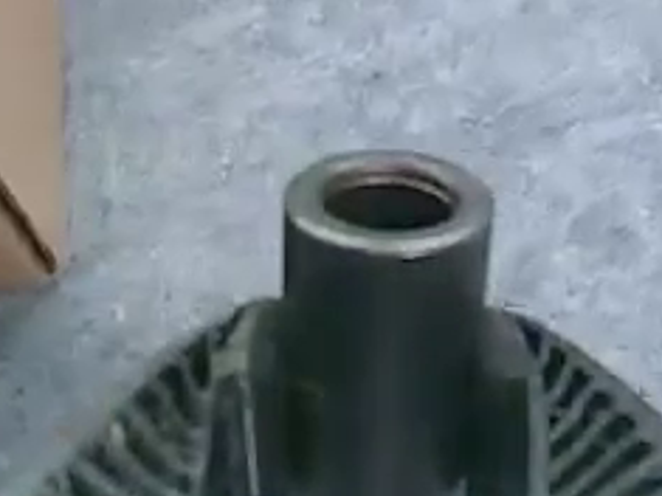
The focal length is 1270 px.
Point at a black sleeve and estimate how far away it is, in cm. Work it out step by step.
Position in the image: (387, 277)
Edge pixels: (249, 359), (522, 359)
Apparent size = 522 - 249 = 273 px
Physical size: about 2.5 cm
Depth = focal length * physical size / apparent size = 1270 * 2.5 / 273 = 11.6 cm
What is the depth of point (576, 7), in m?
0.26
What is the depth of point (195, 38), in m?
0.26
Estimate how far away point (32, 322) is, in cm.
22.2
